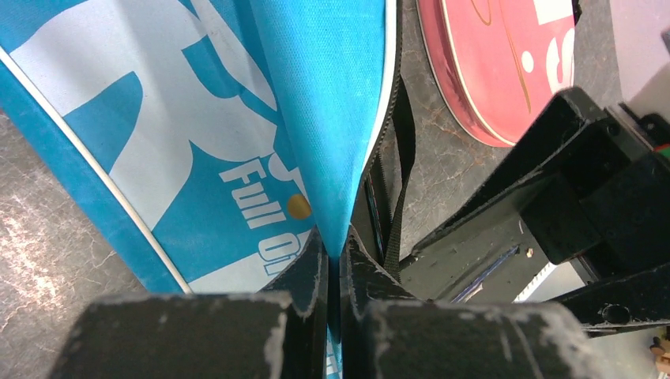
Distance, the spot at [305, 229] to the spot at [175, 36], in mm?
About 98 mm, straight-line.
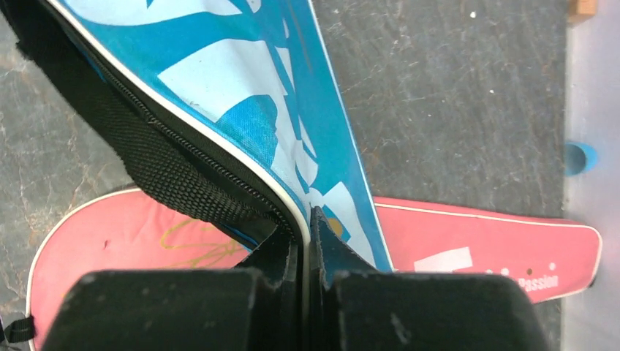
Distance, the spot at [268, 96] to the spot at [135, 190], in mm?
About 224 mm, straight-line.
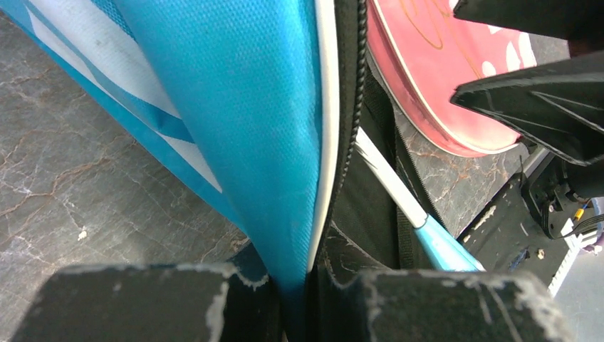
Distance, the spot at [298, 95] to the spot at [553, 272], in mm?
About 420 mm, straight-line.
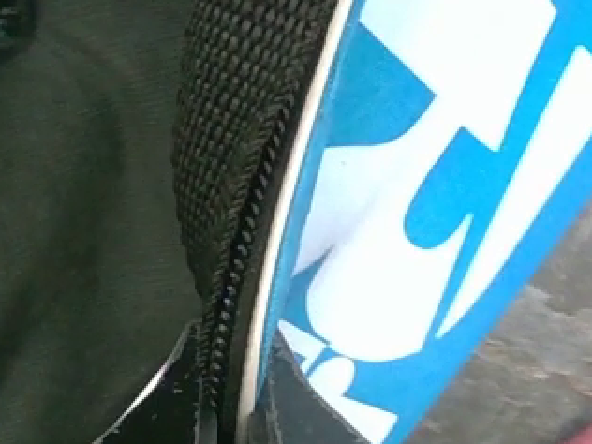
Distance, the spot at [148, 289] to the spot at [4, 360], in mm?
About 45 mm, straight-line.
